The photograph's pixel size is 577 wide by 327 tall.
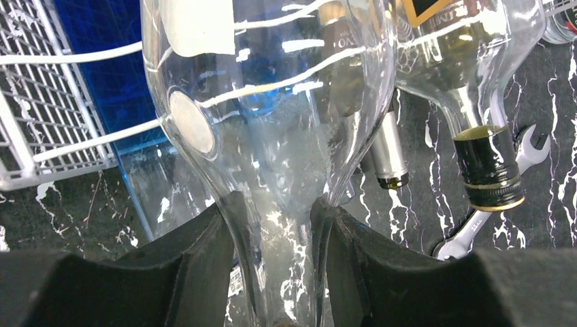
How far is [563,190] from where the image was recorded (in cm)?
38.7

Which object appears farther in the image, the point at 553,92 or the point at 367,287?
the point at 553,92

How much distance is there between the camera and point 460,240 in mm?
338

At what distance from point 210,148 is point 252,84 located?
0.087 ft

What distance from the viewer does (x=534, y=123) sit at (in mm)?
368

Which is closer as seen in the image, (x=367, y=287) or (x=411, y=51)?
(x=367, y=287)

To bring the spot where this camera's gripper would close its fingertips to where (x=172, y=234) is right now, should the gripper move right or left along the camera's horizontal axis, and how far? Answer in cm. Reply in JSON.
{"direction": "left", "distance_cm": 3.3}

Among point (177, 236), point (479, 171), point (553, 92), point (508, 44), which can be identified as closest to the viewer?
point (177, 236)

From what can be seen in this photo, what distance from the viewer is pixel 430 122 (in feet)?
1.077

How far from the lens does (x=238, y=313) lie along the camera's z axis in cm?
28.1

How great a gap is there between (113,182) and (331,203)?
213 millimetres

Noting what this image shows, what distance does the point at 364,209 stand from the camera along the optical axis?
12.26 inches

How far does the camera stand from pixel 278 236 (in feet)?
0.349

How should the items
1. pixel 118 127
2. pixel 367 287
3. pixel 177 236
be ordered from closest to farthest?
pixel 367 287 < pixel 177 236 < pixel 118 127

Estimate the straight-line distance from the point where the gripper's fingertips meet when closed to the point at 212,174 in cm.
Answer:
5.1

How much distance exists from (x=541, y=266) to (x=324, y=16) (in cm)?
8.5

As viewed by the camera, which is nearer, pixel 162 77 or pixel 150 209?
pixel 162 77

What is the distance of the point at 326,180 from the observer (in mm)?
106

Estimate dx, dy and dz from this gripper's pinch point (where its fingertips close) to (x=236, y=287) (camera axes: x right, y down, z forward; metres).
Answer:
(-0.042, 0.098, 0.130)

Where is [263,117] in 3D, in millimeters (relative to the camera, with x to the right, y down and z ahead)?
(-6, -16, 97)

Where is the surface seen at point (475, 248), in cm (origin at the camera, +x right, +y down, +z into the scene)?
(23.3, 9.9, 35.4)

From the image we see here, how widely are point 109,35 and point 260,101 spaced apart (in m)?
0.217

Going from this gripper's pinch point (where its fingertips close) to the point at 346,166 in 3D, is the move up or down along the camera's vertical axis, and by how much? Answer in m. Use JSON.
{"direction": "up", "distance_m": 0.018}

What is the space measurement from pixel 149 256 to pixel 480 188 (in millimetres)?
177

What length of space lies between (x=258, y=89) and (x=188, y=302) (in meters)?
0.064

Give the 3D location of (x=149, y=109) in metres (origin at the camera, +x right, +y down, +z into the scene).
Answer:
(-0.115, -0.049, 0.251)

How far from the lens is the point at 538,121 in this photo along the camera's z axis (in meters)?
0.370
